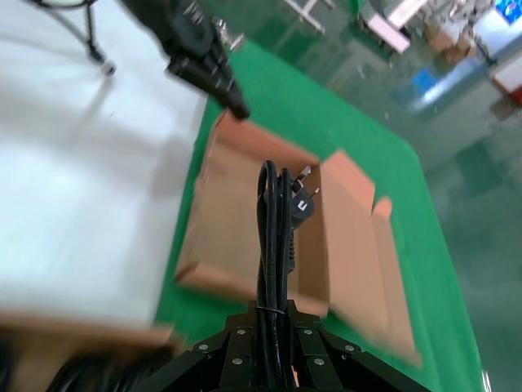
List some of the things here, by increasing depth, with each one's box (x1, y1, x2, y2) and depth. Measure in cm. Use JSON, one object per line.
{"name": "open cardboard box", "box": [0, 312, 179, 392], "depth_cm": 26.3}
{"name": "open cardboard box", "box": [175, 114, 419, 363], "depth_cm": 45.5}

